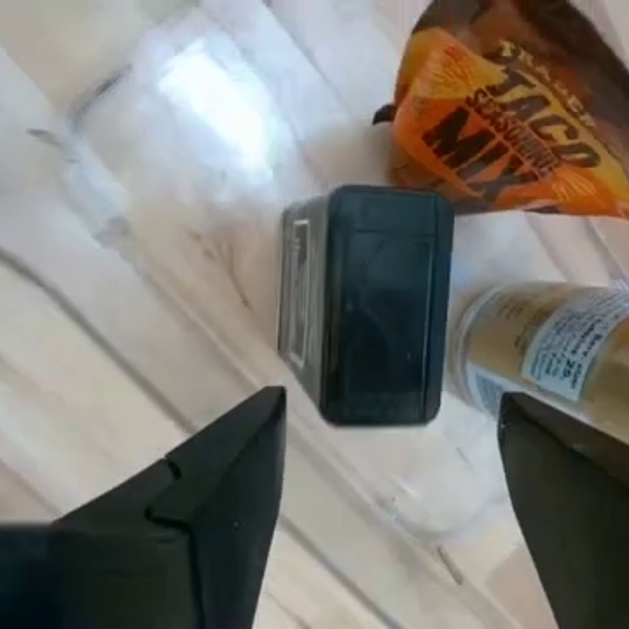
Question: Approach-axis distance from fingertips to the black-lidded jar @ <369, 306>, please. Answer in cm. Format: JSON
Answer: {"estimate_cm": 3}

